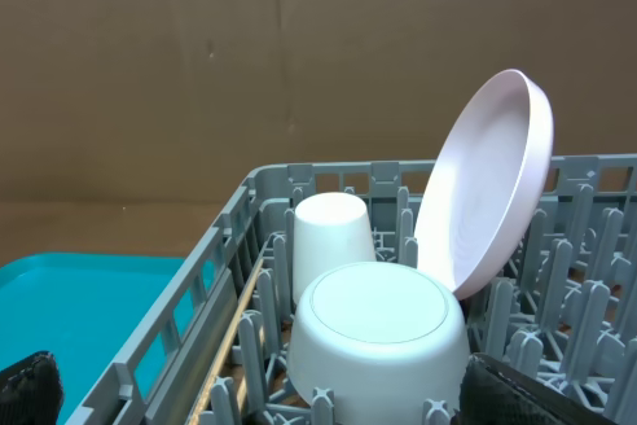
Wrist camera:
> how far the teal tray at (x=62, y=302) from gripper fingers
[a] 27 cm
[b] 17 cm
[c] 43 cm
c
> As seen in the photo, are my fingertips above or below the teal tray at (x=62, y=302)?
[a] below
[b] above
a
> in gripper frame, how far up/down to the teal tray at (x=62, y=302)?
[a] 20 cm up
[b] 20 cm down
b
